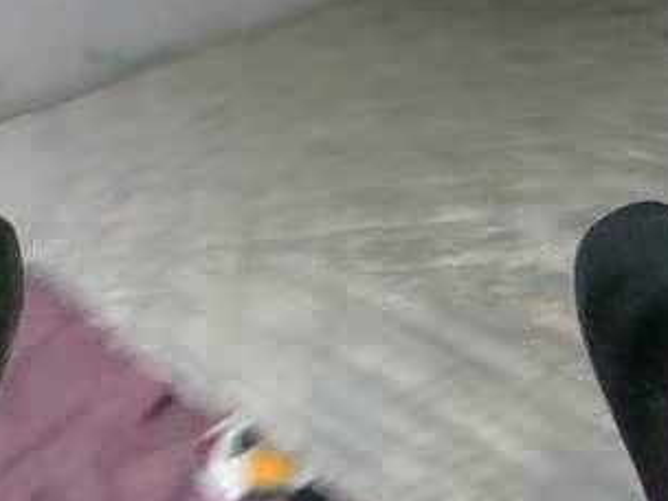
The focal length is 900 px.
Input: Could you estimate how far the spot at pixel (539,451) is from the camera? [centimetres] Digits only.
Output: 62.5
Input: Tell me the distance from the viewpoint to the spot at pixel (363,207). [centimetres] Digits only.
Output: 96.5
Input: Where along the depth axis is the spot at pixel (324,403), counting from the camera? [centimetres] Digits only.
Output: 68.9
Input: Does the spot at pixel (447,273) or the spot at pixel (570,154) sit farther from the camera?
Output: spot at pixel (570,154)
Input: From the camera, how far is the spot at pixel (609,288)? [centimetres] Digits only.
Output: 9.8
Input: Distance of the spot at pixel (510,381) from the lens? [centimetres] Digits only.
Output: 69.3
